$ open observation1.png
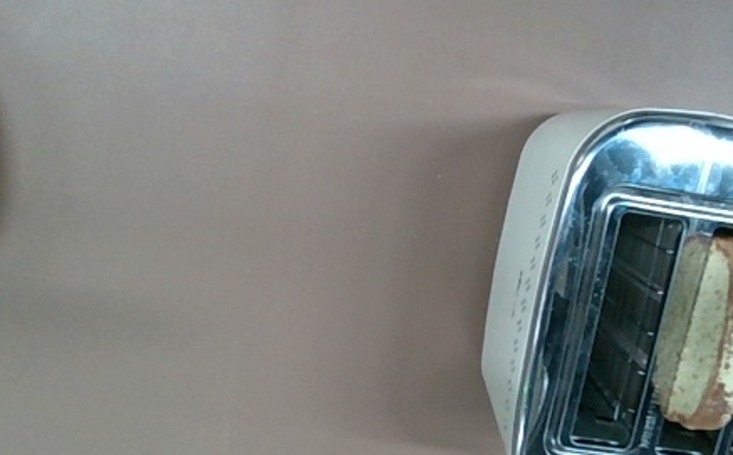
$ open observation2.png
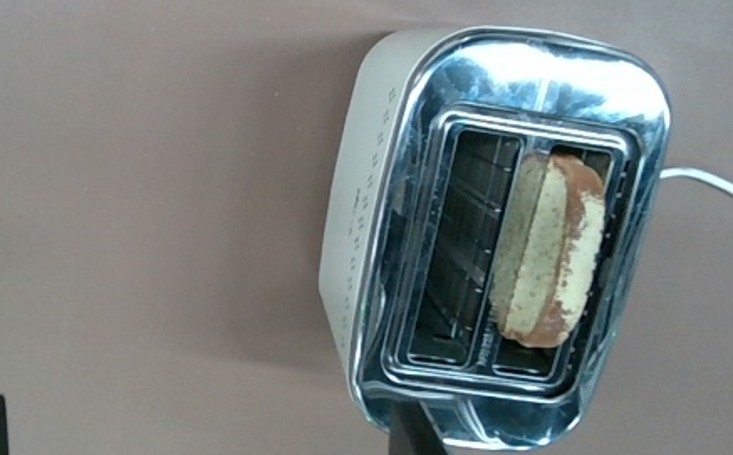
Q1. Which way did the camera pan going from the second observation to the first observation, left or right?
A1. left

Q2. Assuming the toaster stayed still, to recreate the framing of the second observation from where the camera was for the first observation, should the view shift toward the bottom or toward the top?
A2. toward the bottom

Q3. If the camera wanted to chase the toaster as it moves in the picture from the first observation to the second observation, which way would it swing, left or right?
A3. left

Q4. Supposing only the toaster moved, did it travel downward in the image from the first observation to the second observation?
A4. no

